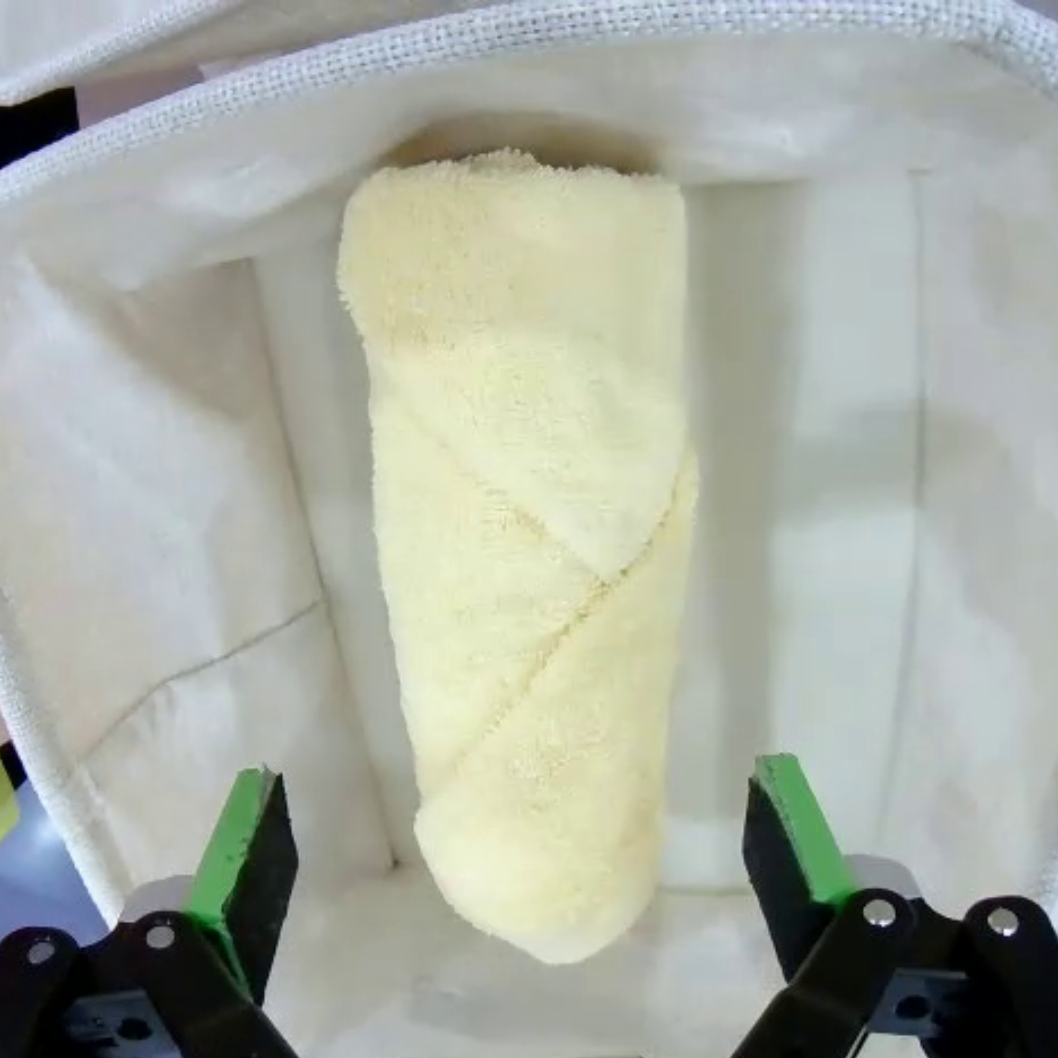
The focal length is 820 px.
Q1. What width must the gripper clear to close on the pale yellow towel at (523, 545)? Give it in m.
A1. Roughly 0.077m.

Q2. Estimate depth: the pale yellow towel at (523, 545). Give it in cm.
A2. Looks like 18.1cm.

